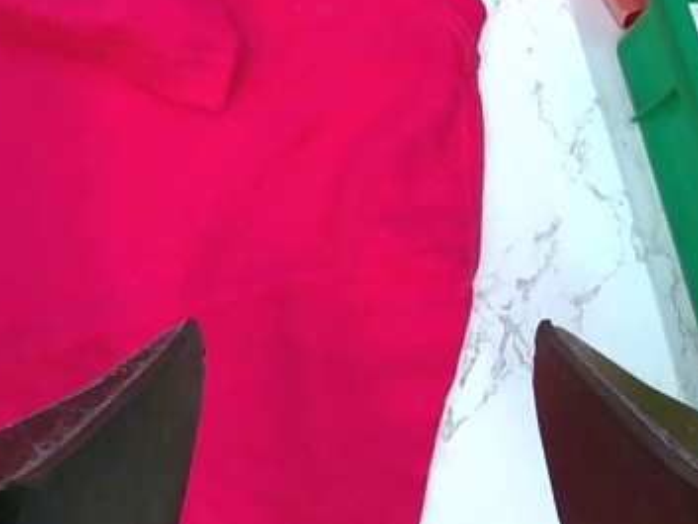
### Which lies at a shorter distance from the camera: pixel column 113, row 402 or pixel column 89, row 141? Tell me briefly.
Pixel column 113, row 402, I think.

### Depth check: which is nearer the camera, pixel column 46, row 465 or pixel column 111, row 186? Answer in a sentence.
It looks like pixel column 46, row 465 is nearer.

### Could you check if pixel column 297, row 161 is closer to the camera than 30 inches? True or false?
True

### In this picture, how far from the camera is pixel column 513, row 317 (inches)? Tell me briefly.
About 13.1 inches from the camera.

